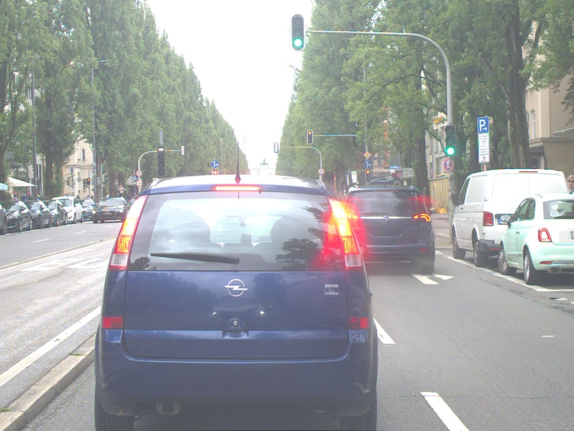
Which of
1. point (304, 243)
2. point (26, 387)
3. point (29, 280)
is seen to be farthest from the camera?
point (29, 280)

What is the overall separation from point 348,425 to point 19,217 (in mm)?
46627

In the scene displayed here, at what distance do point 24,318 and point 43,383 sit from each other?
4797 millimetres

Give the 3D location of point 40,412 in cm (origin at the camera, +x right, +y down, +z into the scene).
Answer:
(-162, 129, 807)

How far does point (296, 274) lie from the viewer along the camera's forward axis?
22.4ft

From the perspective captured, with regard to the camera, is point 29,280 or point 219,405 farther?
point 29,280

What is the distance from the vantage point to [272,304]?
6.85 meters

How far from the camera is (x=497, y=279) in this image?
2134cm

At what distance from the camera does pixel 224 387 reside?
6.86 m

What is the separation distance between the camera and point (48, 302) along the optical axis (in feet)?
51.6

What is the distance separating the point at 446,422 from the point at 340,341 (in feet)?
5.59

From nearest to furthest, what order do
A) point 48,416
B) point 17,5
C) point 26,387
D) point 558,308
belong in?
point 48,416, point 26,387, point 558,308, point 17,5

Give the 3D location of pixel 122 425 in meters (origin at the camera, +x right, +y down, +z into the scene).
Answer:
(-0.93, 1.17, 6.94)

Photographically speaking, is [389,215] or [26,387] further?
[389,215]

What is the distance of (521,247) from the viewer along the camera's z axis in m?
21.3

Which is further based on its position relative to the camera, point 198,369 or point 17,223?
point 17,223

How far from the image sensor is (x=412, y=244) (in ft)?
72.4

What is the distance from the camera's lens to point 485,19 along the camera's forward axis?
152ft

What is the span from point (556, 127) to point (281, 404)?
2707 inches

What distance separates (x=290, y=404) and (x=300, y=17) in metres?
27.4

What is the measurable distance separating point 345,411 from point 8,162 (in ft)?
234

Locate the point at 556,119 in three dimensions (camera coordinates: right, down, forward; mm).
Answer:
(16027, -5690, 73341)

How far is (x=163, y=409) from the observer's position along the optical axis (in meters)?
6.84
